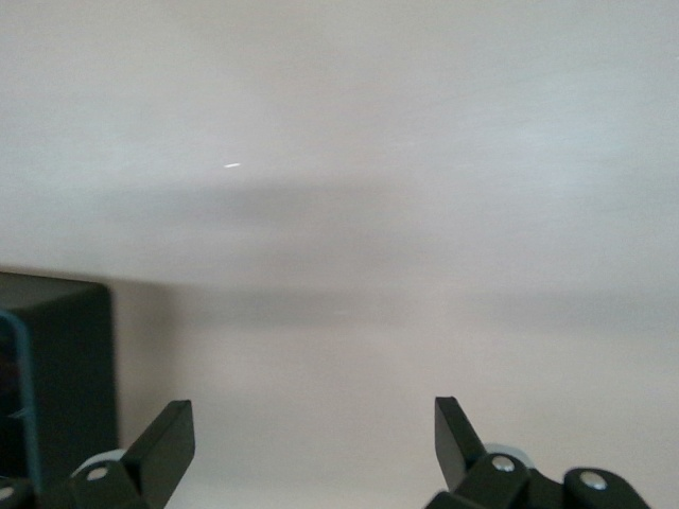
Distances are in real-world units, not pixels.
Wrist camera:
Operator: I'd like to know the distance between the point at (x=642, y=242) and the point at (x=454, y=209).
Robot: 14.0 cm
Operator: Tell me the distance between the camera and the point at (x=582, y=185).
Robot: 30.1 cm
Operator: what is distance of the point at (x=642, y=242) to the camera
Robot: 30.3 cm
